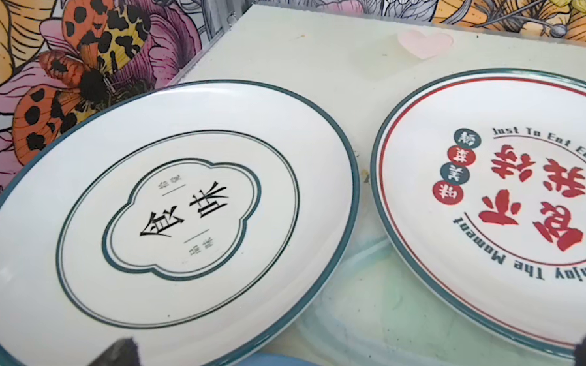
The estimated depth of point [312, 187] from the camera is 0.261 m.
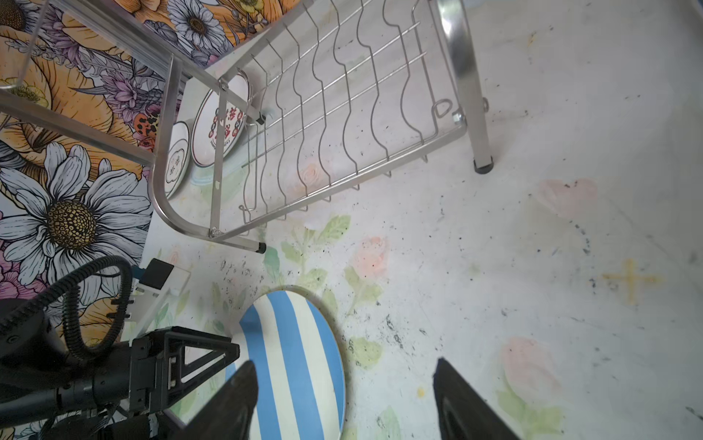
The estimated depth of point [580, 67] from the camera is 0.209 m.
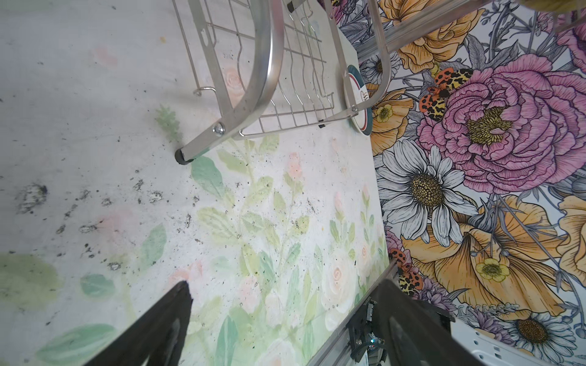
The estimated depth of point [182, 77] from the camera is 0.221 m.
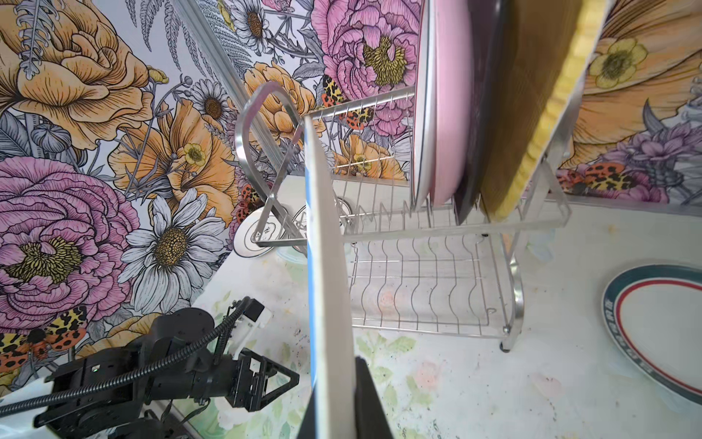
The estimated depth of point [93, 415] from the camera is 0.271 m.
